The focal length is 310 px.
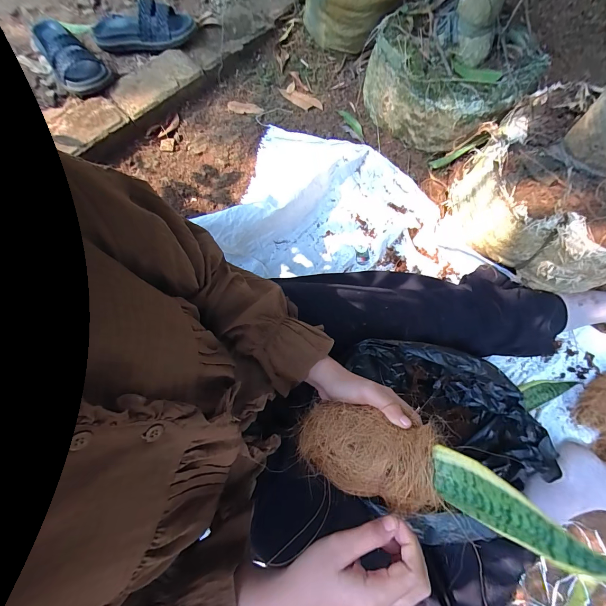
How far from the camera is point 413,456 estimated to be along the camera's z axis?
11.88 inches

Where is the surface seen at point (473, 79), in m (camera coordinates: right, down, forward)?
(0.318, -0.418, 0.579)

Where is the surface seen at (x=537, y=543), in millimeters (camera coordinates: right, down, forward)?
(181, 186, 239)

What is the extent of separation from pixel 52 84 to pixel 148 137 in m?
0.270

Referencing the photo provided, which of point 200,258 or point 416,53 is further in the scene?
point 416,53

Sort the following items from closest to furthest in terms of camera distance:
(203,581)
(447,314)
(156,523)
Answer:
(156,523) < (203,581) < (447,314)

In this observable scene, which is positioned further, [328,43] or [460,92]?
[328,43]

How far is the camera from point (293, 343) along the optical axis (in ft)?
1.254

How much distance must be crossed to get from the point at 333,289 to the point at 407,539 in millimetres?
342

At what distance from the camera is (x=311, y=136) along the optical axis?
2.408 ft

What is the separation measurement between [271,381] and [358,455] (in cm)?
15.0

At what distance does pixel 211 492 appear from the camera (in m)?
0.326

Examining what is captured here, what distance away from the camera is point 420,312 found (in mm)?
515

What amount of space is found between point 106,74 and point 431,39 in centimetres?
69.0

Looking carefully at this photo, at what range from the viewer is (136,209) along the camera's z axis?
27.3 centimetres

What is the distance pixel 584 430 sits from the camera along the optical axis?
58.8 cm

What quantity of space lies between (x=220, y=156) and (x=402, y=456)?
705 mm

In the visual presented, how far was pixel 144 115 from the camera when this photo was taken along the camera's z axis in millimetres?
697

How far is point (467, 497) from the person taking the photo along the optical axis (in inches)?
11.05

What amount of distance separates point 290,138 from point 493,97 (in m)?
0.414

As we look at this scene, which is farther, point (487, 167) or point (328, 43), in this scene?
point (328, 43)

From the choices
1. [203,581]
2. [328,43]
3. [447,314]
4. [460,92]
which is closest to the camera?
[203,581]

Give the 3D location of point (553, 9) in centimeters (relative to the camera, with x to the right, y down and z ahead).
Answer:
(68.4, -80.2, 84.5)
